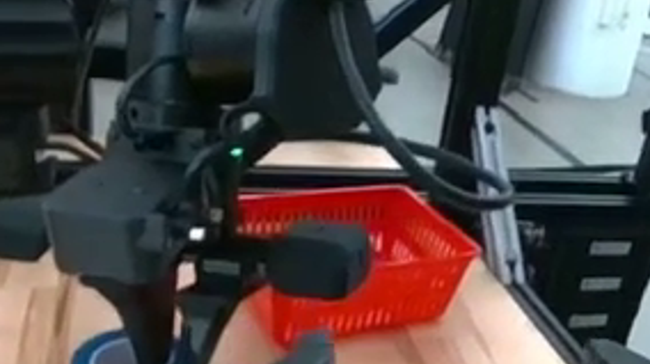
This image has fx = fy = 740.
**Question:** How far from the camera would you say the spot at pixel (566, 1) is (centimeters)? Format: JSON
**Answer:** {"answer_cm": 391.8}

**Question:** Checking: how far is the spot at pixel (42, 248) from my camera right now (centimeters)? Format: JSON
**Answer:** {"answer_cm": 37.0}

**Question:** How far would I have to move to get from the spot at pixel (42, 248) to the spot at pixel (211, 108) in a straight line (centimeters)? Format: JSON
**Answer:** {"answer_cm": 10.9}

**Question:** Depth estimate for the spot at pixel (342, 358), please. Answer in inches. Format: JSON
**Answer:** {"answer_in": 17.8}

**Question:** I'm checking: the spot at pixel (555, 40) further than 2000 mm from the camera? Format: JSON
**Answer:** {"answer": true}

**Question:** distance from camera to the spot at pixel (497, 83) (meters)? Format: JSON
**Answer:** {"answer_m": 0.615}

